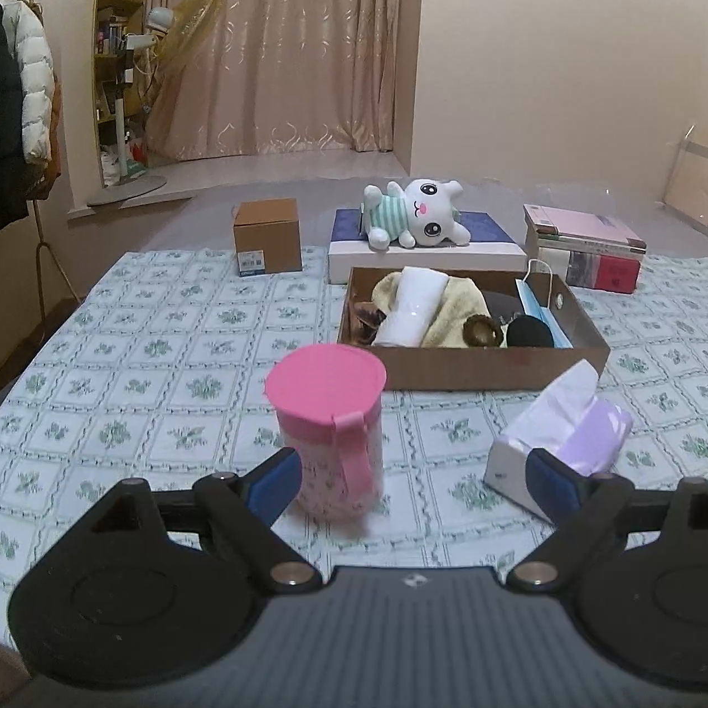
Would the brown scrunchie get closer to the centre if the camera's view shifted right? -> yes
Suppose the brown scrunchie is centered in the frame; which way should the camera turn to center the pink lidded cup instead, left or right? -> left
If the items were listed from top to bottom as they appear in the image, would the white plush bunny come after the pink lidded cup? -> no
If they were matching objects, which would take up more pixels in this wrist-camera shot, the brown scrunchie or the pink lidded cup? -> the pink lidded cup
